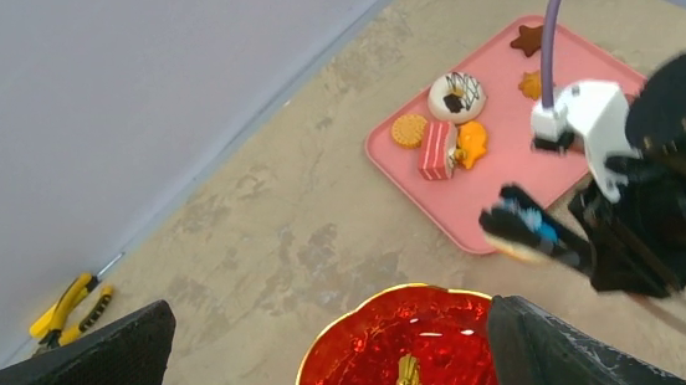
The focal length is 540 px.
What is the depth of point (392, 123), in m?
0.678
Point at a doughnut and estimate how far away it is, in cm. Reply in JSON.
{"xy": [456, 92], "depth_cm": 64.3}
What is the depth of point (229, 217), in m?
0.667
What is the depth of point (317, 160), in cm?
67.8
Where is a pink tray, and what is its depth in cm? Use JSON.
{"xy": [452, 200], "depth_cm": 61.6}
